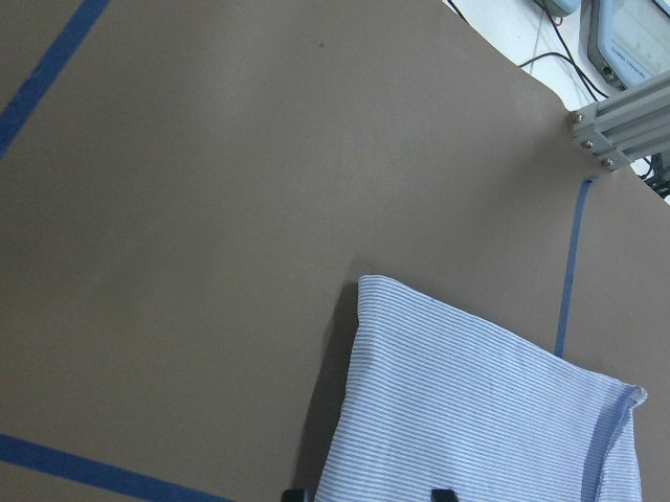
Camera distance of the point at x=525, y=255?
A. 1760 mm
B. 833 mm
C. 394 mm
D. 3717 mm
C
Camera distance of the point at x=348, y=295?
A. 657 mm
B. 304 mm
C. 965 mm
D. 446 mm
B
Camera distance of the point at x=418, y=161?
A. 207 mm
B. 1041 mm
C. 355 mm
D. 608 mm
C
Camera distance of the point at x=638, y=29?
A. 1687 mm
B. 745 mm
C. 1121 mm
B
